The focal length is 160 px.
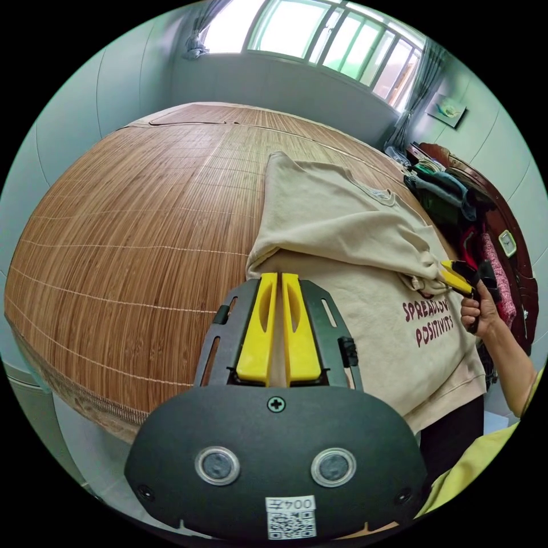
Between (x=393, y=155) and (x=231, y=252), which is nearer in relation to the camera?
(x=231, y=252)

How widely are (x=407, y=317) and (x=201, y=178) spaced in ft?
1.362

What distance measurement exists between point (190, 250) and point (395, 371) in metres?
0.296

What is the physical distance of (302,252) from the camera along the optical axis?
0.646 feet

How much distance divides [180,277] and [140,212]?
0.138 meters

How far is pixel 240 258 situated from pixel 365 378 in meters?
0.199

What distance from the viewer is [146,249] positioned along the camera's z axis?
0.507ft

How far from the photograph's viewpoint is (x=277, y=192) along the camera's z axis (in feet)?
0.801

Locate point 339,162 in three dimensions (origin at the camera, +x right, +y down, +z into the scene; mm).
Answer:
(219, -401, 444)

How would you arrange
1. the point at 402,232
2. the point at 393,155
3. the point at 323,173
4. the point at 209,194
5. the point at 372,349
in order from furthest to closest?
the point at 393,155
the point at 323,173
the point at 402,232
the point at 209,194
the point at 372,349

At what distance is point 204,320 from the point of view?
14.1 cm

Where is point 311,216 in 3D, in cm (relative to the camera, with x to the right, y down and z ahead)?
(5.6, -9.7, 23.5)

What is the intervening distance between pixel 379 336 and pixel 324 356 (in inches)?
6.04

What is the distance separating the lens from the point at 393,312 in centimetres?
19.6

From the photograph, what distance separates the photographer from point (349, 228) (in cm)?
21.2

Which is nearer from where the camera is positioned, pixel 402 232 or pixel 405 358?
pixel 405 358

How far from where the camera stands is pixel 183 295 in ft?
0.480

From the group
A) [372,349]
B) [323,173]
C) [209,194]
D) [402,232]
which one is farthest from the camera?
[323,173]

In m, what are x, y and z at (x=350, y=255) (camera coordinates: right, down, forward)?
(0.101, -0.032, 0.202)

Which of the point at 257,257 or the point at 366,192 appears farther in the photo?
the point at 366,192

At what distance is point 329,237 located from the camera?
0.652 ft

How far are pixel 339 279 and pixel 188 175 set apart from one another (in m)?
0.307

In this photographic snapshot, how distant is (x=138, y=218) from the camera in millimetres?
169
